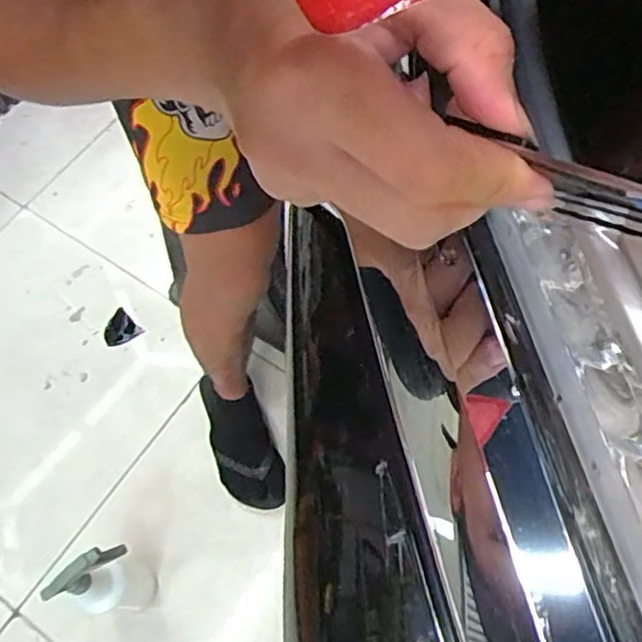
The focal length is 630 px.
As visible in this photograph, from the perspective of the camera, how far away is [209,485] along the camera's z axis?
1.15 m

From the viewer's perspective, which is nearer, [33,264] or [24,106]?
[33,264]

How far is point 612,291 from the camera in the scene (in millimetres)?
184

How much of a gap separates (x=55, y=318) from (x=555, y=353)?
121.1cm

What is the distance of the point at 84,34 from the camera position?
0.27m

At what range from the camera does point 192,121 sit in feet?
1.83

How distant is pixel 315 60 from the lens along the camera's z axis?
16.2cm

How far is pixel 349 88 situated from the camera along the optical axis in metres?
0.16

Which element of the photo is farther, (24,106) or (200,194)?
(24,106)

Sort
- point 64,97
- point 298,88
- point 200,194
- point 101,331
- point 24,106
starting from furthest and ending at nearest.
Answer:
1. point 24,106
2. point 101,331
3. point 200,194
4. point 64,97
5. point 298,88

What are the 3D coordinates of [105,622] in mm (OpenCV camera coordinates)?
(-360, 502, 1049)

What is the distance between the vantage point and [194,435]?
3.897ft

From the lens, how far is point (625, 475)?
0.577 ft

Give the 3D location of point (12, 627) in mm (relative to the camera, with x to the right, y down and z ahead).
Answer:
(-523, 518, 1064)

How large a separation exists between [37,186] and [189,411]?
2.125 ft

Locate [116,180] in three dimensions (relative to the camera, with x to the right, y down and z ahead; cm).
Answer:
(-46.8, -32.3, 144.3)

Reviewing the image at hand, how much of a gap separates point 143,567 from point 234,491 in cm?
18.9

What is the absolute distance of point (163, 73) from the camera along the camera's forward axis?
258 mm

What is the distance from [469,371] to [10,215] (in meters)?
1.50

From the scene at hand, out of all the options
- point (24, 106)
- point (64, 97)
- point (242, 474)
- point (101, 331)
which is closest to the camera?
point (64, 97)

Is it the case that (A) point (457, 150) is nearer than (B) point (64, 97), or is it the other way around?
(A) point (457, 150)

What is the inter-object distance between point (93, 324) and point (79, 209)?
0.30m

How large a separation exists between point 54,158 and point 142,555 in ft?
3.05
